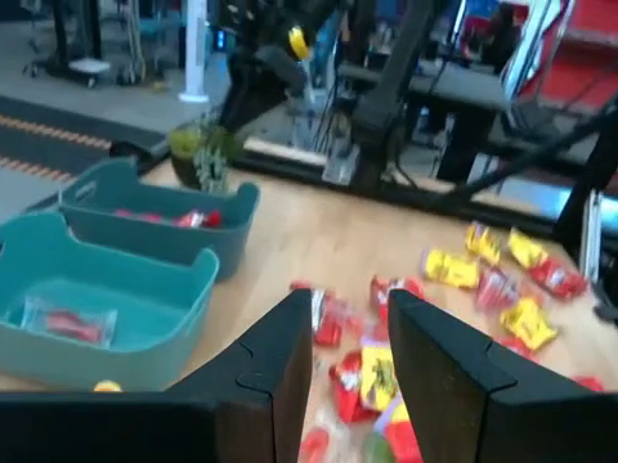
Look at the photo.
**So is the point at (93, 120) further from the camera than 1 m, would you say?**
yes

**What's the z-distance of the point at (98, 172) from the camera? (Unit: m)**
About 0.513 m.

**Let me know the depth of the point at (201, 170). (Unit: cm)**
Depth: 63.9 cm.

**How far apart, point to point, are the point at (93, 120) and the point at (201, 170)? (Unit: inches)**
That's roughly 125.2 in.

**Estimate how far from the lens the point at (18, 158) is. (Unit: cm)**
Depth: 256.6 cm.

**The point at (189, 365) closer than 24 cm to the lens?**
no

